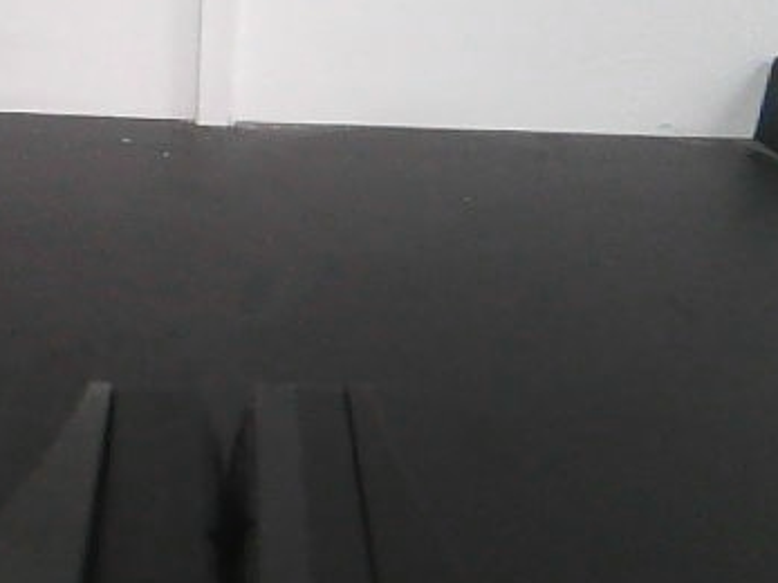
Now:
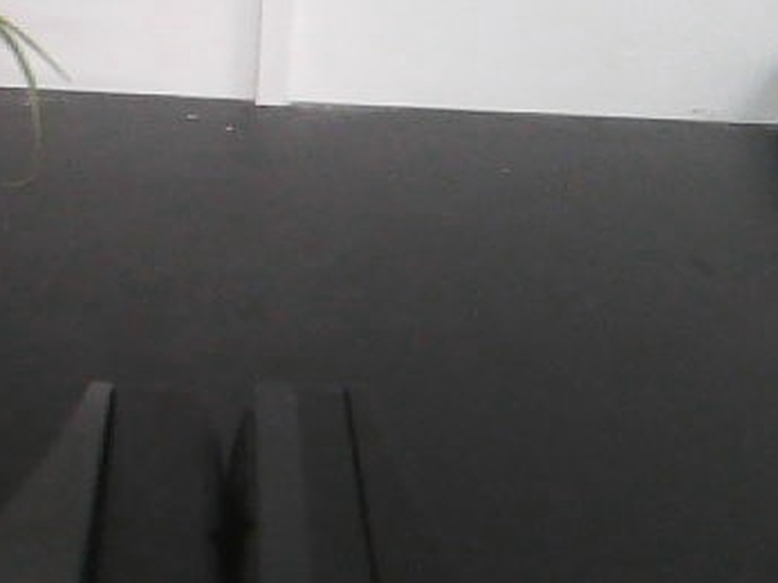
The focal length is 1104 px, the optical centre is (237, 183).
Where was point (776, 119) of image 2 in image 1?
[748, 135]
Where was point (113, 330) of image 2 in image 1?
[21, 411]
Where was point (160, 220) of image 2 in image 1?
[84, 267]
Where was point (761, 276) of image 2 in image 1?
[748, 320]
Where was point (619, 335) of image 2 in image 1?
[599, 398]
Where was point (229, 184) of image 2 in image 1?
[164, 221]
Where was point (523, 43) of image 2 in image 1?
[481, 56]
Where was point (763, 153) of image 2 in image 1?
[735, 171]
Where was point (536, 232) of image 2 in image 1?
[502, 271]
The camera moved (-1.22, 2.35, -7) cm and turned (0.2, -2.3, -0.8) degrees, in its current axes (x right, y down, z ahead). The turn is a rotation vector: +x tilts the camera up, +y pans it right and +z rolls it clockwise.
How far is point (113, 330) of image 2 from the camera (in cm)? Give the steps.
In image 1: (21, 411)
Lens distortion: small
Without the rotation = (21, 411) rotated by (-0.2, 2.3, 0.8) degrees = (63, 411)
Disparity in y = 411 - 330 = 81 px
Pixels from centre = 411 - 183 = 228 px
Depth = (focal length * move down - pixels from centre * move ahead) / disparity = (1104 * 2.35 - 228 * (-7)) / 81 = (2594.4 - (-1596)) / 81 = 4190.4 / 81 = 51.7 cm
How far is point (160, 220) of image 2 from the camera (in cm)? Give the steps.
In image 1: (84, 267)
Lens distortion: small
Without the rotation = (84, 267) rotated by (-0.2, 2.3, 0.8) degrees = (128, 269)
Disparity in y = 269 - 220 = 49 px
Pixels from centre = 269 - 183 = 86 px
Depth = (focal length * move down - pixels from centre * move ahead) / disparity = (1104 * 2.35 - 86 * (-7)) / 49 = (2594.4 - (-602)) / 49 = 3196.4 / 49 = 65.2 cm
